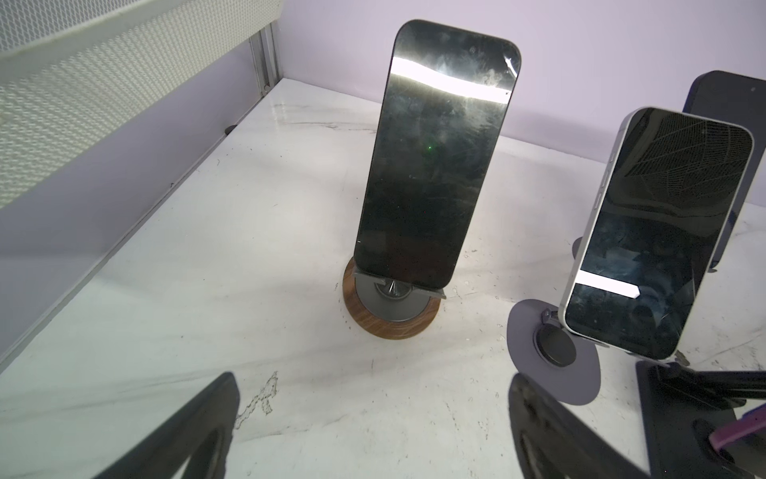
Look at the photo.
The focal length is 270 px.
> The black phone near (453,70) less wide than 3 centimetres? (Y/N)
N
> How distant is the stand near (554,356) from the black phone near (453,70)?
around 23.1 centimetres
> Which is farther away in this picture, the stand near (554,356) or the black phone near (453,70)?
the stand
